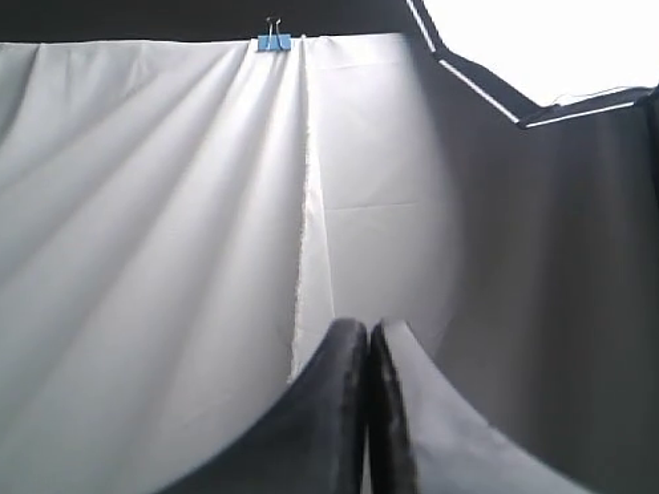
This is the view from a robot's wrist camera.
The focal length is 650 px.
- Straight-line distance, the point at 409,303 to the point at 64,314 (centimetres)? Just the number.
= 45.4
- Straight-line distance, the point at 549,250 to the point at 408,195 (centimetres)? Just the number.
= 21.2
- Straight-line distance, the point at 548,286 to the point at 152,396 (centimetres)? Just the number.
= 55.0
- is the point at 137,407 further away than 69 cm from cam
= Yes.
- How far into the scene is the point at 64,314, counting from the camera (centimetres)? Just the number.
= 87.7
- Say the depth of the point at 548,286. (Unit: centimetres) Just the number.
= 90.5
